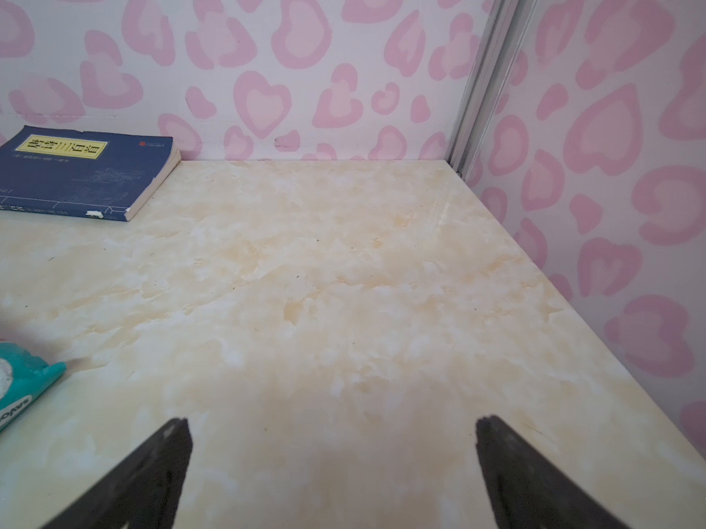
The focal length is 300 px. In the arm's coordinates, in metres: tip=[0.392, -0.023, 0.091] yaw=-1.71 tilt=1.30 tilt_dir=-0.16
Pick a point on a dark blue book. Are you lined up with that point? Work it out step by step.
Dark blue book: at (58, 171)
Spot straight below the gripper: (320, 501)
Offset right in the image ≈ -0.288 m
Offset up in the image ≈ 0.271 m
Image right, in the arm's axes = (cos(yaw), sin(yaw)) = (cos(-1.71), sin(-1.71)) = (-0.139, -0.990)
Image up, in the arm's axes = (-sin(yaw), cos(yaw)) = (0.990, -0.139)
Move = offset right · image right + offset up · image up = -0.288 · (-0.139, -0.990) + 0.271 · (0.990, -0.139) = (0.308, 0.247) m
New position = tip + move = (0.392, -0.023) + (0.308, 0.247) = (0.700, 0.224) m
Length of the move = √(0.308² + 0.247²) = 0.395 m
Lined up (within 0.02 m)? 0.395 ≥ 0.02, so no
